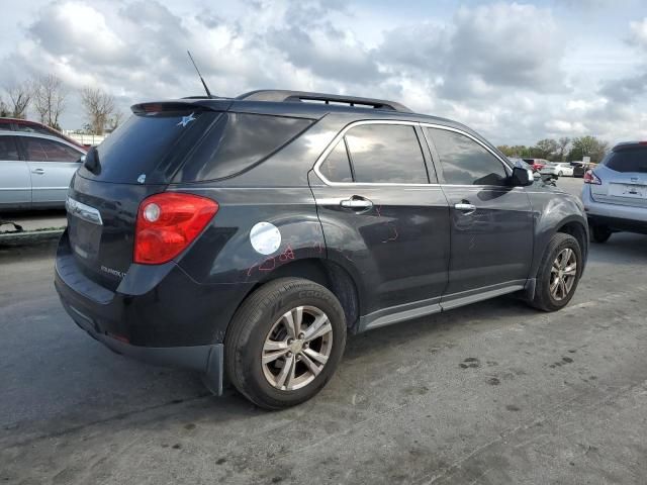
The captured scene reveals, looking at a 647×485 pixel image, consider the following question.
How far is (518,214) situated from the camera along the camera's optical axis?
432 cm

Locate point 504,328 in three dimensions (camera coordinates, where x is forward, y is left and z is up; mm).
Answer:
(4480, -1525, -727)

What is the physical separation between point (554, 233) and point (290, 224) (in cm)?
289

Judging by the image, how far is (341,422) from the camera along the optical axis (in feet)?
9.59

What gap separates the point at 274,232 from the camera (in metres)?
2.85

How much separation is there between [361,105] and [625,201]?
5694 millimetres

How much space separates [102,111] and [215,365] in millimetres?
48896

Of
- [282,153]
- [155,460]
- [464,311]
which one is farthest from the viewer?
[464,311]

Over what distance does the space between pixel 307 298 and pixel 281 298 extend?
0.17 m

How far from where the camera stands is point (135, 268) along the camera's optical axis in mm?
2635

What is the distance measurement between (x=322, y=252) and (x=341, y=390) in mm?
910

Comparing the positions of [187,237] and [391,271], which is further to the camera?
[391,271]

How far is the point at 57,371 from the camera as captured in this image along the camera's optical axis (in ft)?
11.3

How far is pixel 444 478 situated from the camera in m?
2.47

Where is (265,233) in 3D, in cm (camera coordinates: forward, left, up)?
(282, 31, 5)

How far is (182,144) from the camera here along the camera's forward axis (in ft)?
9.27

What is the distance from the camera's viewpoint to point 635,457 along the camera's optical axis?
8.78ft

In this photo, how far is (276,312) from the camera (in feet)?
9.34

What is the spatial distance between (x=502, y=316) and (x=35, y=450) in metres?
3.75

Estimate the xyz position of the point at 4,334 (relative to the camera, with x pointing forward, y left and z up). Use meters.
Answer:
(4.02, 2.41, -0.70)

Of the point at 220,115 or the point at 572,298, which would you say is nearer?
the point at 220,115

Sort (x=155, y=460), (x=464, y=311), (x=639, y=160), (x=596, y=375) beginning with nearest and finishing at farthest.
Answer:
(x=155, y=460)
(x=596, y=375)
(x=464, y=311)
(x=639, y=160)

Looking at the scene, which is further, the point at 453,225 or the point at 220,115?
the point at 453,225
